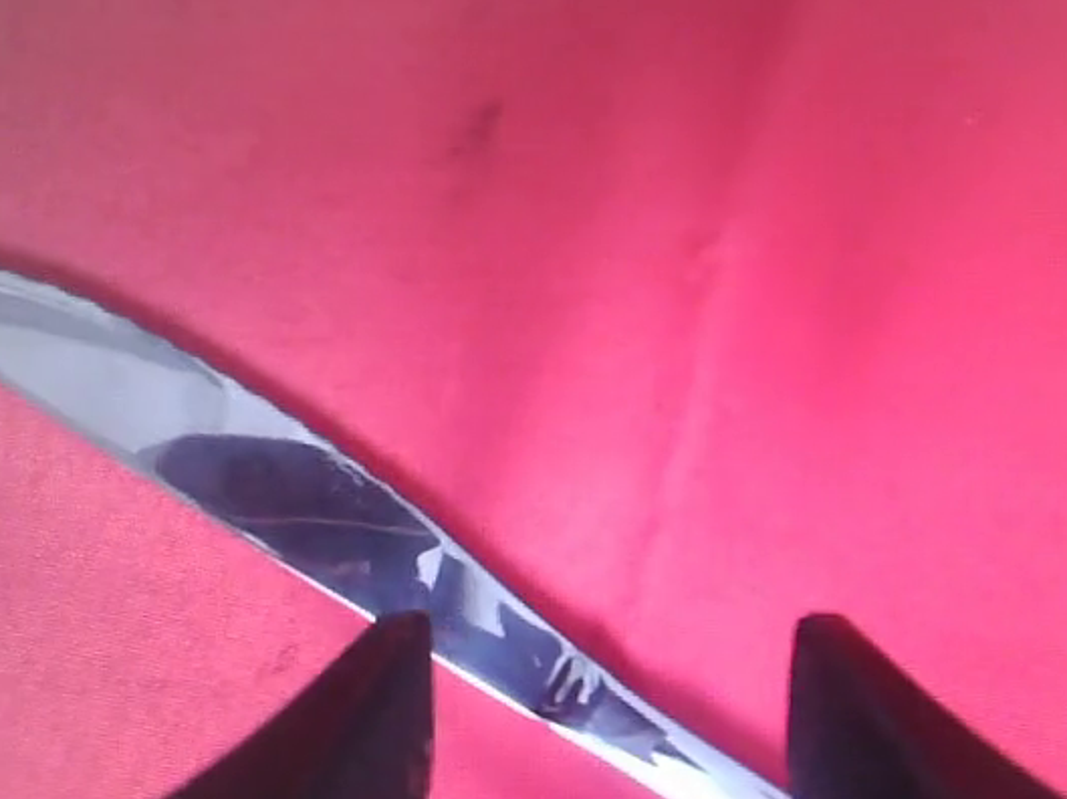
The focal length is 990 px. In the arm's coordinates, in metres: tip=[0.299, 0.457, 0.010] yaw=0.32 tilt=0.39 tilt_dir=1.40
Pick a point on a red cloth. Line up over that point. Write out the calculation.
Red cloth: at (761, 295)
Going straight down, the gripper lands at: (580, 636)
Error right in the image ≈ 0.028 m
Error up in the image ≈ 0.052 m
Image right, in the arm's axes = (cos(yaw), sin(yaw)) = (cos(0.32), sin(0.32)) = (0.949, 0.315)
Image up, in the arm's axes = (-sin(yaw), cos(yaw)) = (-0.315, 0.949)
Move = error right × image right + error up × image up = 0.028 × (0.949, 0.315) + 0.052 × (-0.315, 0.949) = (0.010, 0.058) m
Goal = tip + move = (0.299, 0.457) + (0.010, 0.058) = (0.309, 0.515) m
Length of the move = √(0.010² + 0.058²) = 0.059 m
Lined up already (within 0.02 m)? 0.059 ≥ 0.02, so no
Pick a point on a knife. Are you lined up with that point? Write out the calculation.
Knife: at (160, 408)
Going straight down, the gripper lands at: (580, 636)
Error right in the image ≈ -0.058 m
Error up in the image ≈ 0.033 m
Image right, in the arm's axes = (cos(yaw), sin(yaw)) = (cos(0.32), sin(0.32)) = (0.949, 0.315)
Image up, in the arm's axes = (-sin(yaw), cos(yaw)) = (-0.315, 0.949)
Move = error right × image right + error up × image up = -0.058 × (0.949, 0.315) + 0.033 × (-0.315, 0.949) = (-0.065, 0.013) m
Goal = tip + move = (0.299, 0.457) + (-0.065, 0.013) = (0.234, 0.470) m
Length of the move = √((-0.065)² + 0.013²) = 0.066 m
Lined up (within 0.02 m)? 0.066 ≥ 0.02, so no
